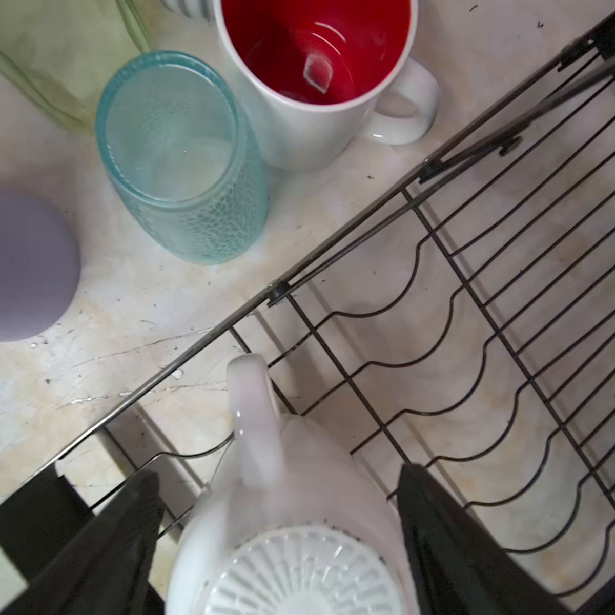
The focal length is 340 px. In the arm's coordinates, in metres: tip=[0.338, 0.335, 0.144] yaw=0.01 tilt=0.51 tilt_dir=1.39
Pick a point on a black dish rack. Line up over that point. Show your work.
Black dish rack: at (577, 223)
Where the gripper would land: (271, 467)
Error right in the picture ≈ 0.197 m
Error up in the picture ≈ 0.102 m
Picture right, in the arm's axes = (cos(yaw), sin(yaw)) = (cos(0.01), sin(0.01)) = (1.000, 0.010)
Picture up, in the arm's axes = (-sin(yaw), cos(yaw)) = (-0.010, 1.000)
Move = error right × picture right + error up × picture up = 0.197 × (1.000, 0.010) + 0.102 × (-0.010, 1.000) = (0.196, 0.104) m
Goal = tip + move = (0.338, 0.335) + (0.196, 0.104) = (0.534, 0.439) m
Length of the move = √(0.196² + 0.104²) = 0.222 m
Lined up to begin with (within 0.02 m)? 0.222 ≥ 0.02, so no
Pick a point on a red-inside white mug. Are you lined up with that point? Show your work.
Red-inside white mug: at (318, 54)
Where the gripper would land: (271, 467)
Error right in the picture ≈ 0.033 m
Error up in the picture ≈ 0.190 m
Picture right, in the arm's axes = (cos(yaw), sin(yaw)) = (cos(0.01), sin(0.01)) = (1.000, 0.010)
Picture up, in the arm's axes = (-sin(yaw), cos(yaw)) = (-0.010, 1.000)
Move = error right × picture right + error up × picture up = 0.033 × (1.000, 0.010) + 0.190 × (-0.010, 1.000) = (0.031, 0.190) m
Goal = tip + move = (0.338, 0.335) + (0.031, 0.190) = (0.369, 0.525) m
Length of the move = √(0.031² + 0.190²) = 0.193 m
Lined up (within 0.02 m)? 0.193 ≥ 0.02, so no
